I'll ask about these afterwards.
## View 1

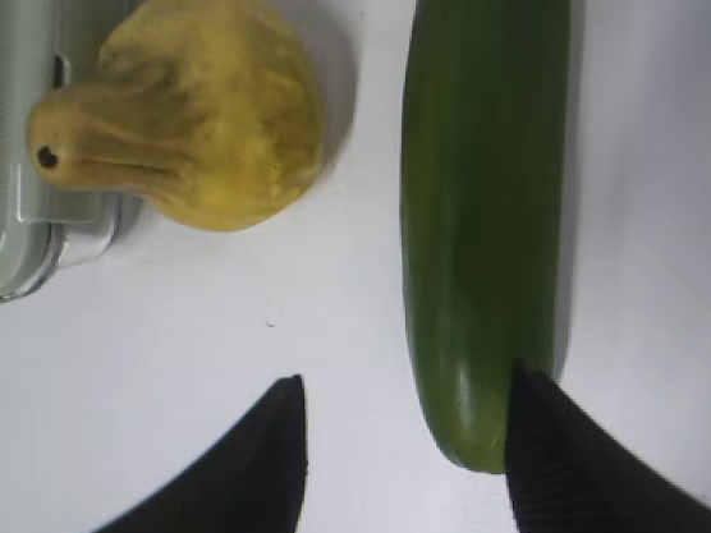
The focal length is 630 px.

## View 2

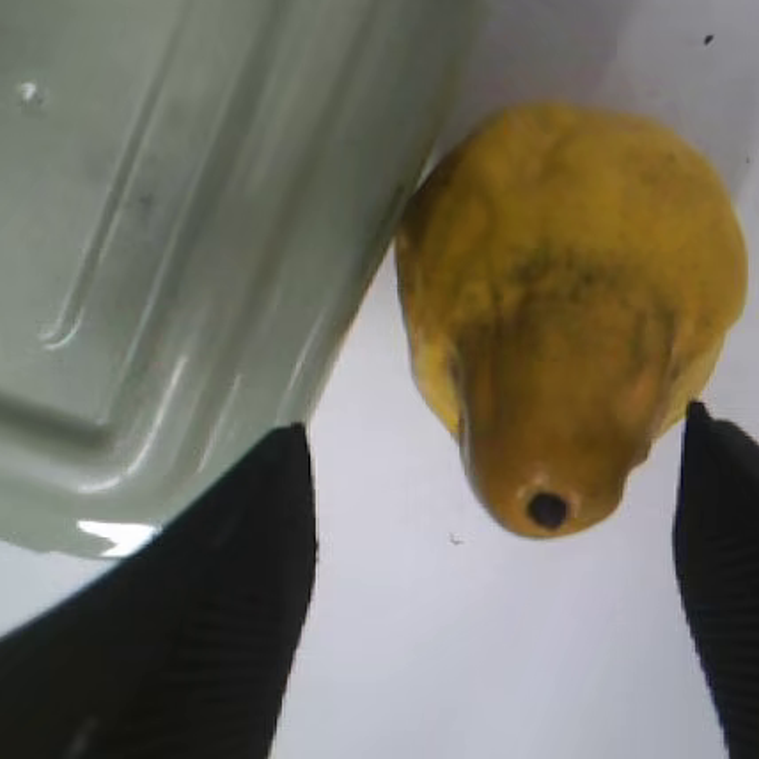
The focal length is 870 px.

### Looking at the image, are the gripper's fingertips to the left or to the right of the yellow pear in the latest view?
left

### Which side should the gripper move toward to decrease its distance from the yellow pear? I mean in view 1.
left

